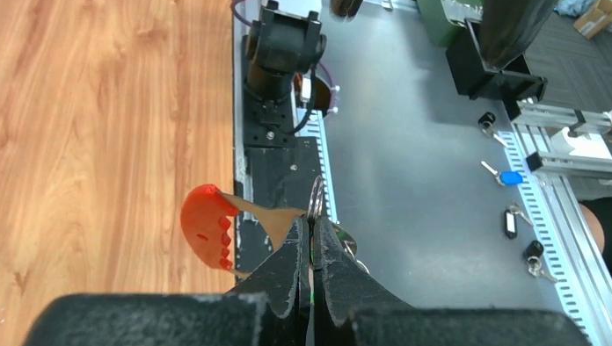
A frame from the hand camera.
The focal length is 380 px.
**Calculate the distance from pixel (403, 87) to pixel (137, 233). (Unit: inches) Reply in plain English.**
The actual distance between pixel (403, 87) and pixel (137, 233) is close to 18.6 inches.

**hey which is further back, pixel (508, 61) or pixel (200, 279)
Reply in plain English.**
Ranking pixel (508, 61) and pixel (200, 279) by depth, the farther comes out as pixel (200, 279).

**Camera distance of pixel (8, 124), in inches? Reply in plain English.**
The distance between the lens and pixel (8, 124) is 16.9 inches.

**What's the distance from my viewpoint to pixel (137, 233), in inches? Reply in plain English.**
Pixel (137, 233) has a depth from the camera of 16.4 inches.

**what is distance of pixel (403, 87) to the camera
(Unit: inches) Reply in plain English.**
Relative to the camera, pixel (403, 87) sits at a depth of 25.6 inches.

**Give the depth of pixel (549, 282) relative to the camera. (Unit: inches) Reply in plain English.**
The distance from the camera to pixel (549, 282) comes out to 21.6 inches.

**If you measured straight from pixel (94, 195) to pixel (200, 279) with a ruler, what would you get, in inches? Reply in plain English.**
The straight-line distance between pixel (94, 195) and pixel (200, 279) is 5.9 inches.

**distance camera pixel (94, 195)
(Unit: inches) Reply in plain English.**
The distance from the camera to pixel (94, 195) comes out to 16.6 inches.

